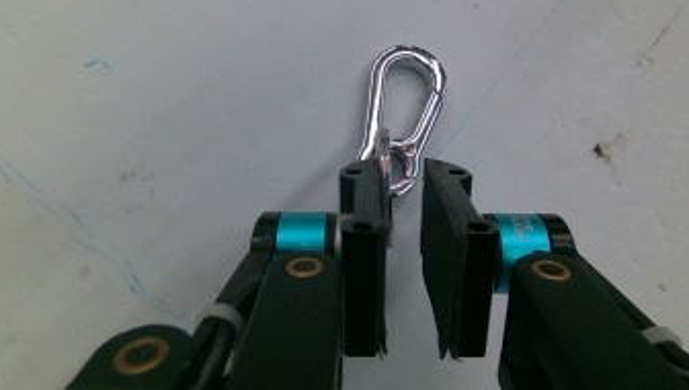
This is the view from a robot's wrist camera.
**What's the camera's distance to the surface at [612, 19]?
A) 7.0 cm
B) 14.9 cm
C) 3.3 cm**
B

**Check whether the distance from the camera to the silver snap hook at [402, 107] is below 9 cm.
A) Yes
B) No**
B

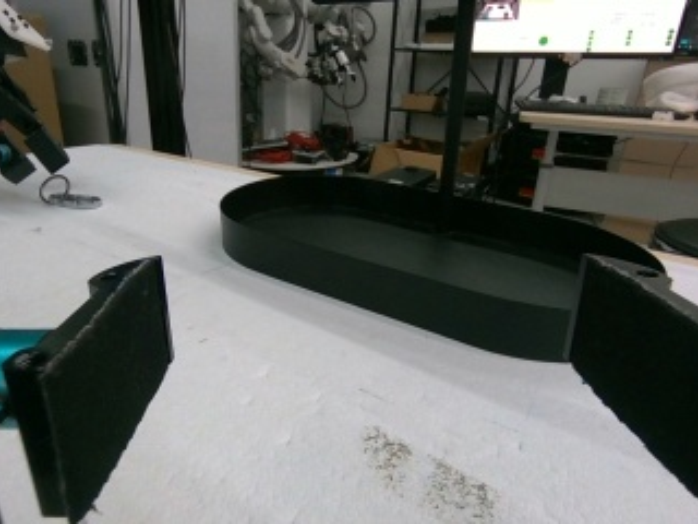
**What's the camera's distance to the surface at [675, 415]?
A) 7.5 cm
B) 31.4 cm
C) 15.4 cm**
A

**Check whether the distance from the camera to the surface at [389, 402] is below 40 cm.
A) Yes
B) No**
A

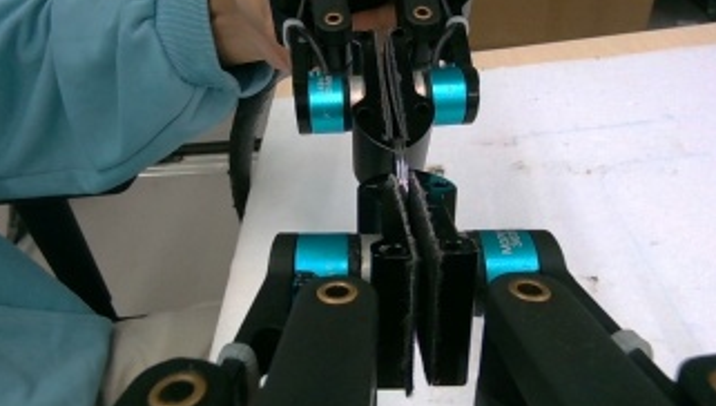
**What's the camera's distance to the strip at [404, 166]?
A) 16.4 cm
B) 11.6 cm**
B

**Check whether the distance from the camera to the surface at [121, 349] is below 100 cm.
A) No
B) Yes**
B

